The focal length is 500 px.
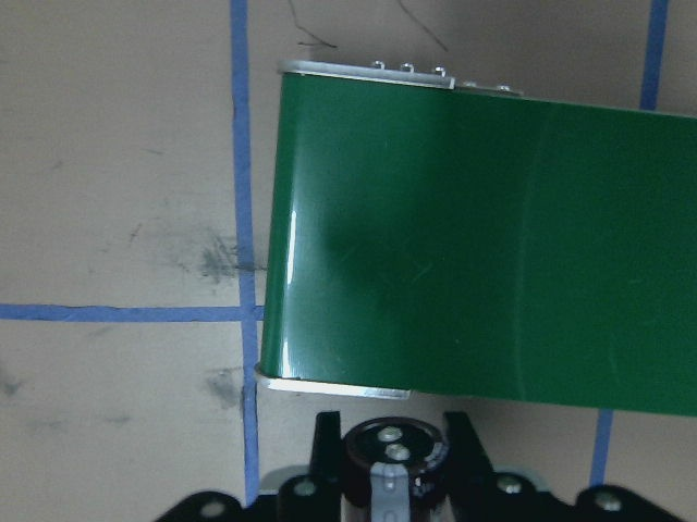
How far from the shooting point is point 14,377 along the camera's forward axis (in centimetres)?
34.0

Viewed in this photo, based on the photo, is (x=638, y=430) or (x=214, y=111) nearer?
(x=214, y=111)

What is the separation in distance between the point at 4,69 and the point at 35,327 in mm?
163

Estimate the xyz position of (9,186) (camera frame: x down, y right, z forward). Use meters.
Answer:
(-0.046, -0.215, 0.314)

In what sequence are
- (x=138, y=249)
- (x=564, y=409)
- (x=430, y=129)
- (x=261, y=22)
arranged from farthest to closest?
(x=564, y=409), (x=138, y=249), (x=261, y=22), (x=430, y=129)

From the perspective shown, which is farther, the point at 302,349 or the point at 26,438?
the point at 26,438

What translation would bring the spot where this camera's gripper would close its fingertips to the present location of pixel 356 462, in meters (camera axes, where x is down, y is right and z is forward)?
(-0.004, -0.011, -0.025)

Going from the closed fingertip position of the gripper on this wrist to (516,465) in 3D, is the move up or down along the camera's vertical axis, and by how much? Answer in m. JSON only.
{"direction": "down", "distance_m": 0.086}

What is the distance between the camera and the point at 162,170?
1.021 feet

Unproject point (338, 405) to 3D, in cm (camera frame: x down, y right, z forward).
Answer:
(9.9, -1.0, 34.3)

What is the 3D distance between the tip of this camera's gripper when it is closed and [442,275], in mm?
109

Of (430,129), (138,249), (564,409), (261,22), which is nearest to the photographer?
(430,129)

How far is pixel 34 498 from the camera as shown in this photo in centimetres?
35.9

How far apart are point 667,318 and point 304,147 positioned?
0.203 meters

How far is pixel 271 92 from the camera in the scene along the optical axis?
0.301 m

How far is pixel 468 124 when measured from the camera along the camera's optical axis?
24.0cm

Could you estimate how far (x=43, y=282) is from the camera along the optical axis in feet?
1.070

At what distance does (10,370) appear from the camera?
339mm

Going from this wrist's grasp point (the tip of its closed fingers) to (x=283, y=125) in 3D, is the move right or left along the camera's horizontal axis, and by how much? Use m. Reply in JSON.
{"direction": "left", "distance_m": 0.045}

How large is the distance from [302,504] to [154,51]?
280mm

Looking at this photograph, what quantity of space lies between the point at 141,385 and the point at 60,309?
0.072 metres

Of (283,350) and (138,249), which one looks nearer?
(283,350)

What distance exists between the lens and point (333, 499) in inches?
4.34

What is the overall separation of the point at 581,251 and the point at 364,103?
0.426ft

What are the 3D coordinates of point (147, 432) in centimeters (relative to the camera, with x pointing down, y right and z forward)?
(11.9, -14.2, 34.8)

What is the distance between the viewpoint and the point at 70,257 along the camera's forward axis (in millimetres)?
322

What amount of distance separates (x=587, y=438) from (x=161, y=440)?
29.5cm
